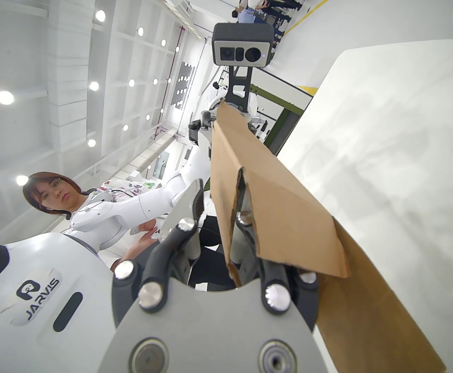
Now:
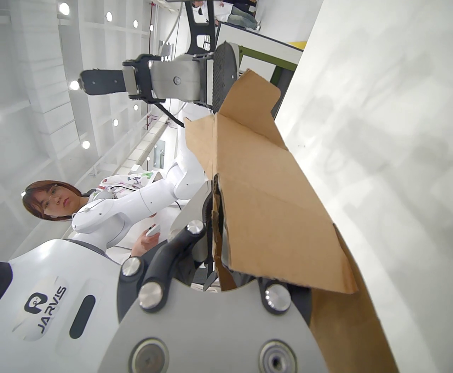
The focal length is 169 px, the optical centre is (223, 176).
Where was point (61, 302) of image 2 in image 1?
[52, 294]
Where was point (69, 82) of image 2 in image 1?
[89, 82]
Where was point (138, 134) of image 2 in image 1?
[145, 142]
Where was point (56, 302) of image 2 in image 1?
[47, 292]
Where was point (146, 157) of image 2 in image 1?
[147, 165]
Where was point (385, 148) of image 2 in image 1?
[374, 196]
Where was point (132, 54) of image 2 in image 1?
[155, 69]
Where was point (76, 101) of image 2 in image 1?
[92, 100]
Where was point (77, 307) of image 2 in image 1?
[64, 302]
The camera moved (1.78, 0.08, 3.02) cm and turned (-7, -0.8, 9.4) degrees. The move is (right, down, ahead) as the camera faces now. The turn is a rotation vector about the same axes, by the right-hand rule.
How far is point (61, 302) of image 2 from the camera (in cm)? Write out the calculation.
Match in image 1: (52, 294)
Lens distortion: too large to triangulate
Depth by eye ≈ 24.8 cm
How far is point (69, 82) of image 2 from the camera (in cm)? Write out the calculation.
Match in image 1: (89, 82)
Lens distortion: too large to triangulate
Depth by eye ≈ 375.3 cm
